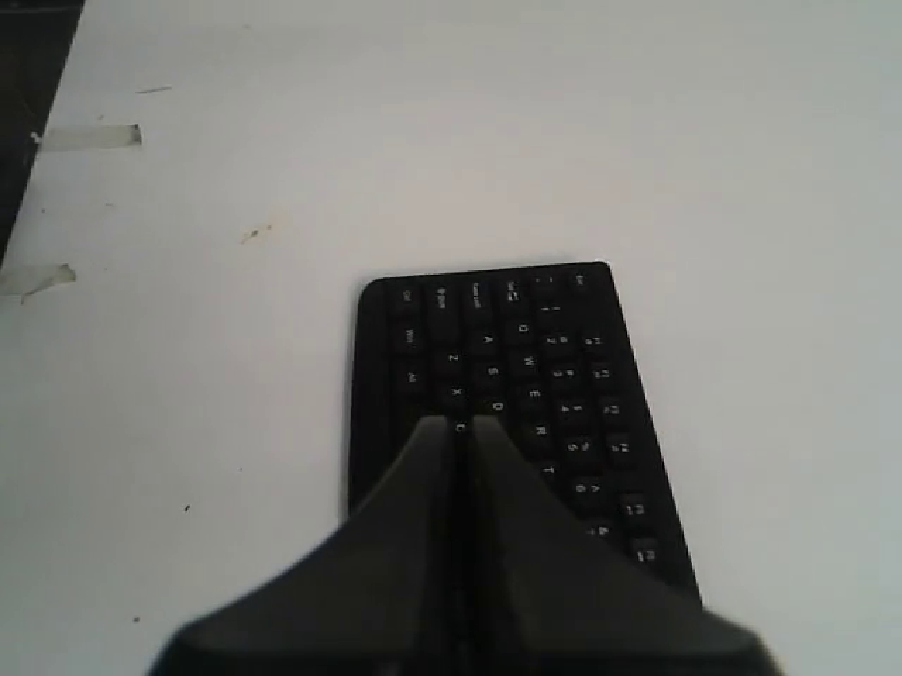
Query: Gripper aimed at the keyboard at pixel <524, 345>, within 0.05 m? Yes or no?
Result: No.
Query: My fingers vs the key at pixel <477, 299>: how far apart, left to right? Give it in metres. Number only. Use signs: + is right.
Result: +0.015
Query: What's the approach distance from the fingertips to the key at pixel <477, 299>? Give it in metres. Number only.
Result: 0.245
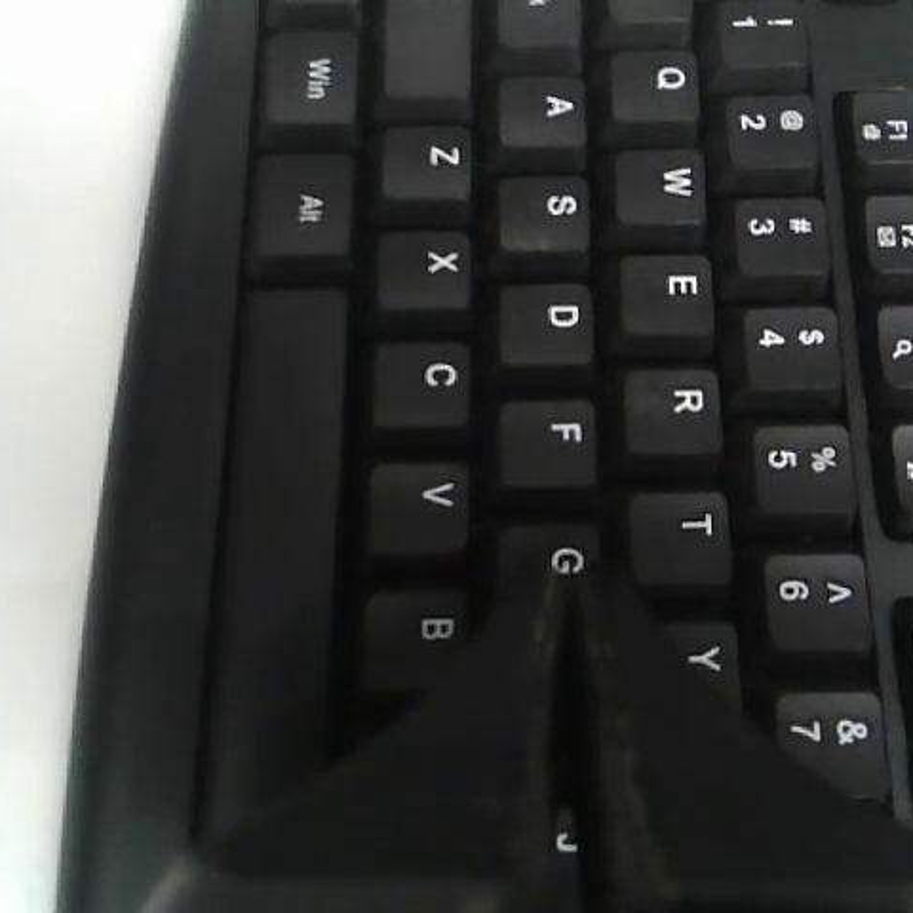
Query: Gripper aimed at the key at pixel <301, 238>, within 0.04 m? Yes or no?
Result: No.
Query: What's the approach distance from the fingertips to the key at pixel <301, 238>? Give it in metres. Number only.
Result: 0.049
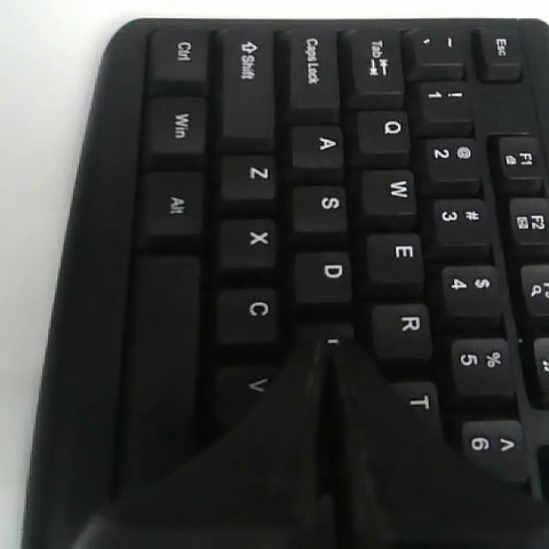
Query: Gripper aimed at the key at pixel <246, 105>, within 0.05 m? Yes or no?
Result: No.
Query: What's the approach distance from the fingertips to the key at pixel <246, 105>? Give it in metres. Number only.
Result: 0.061
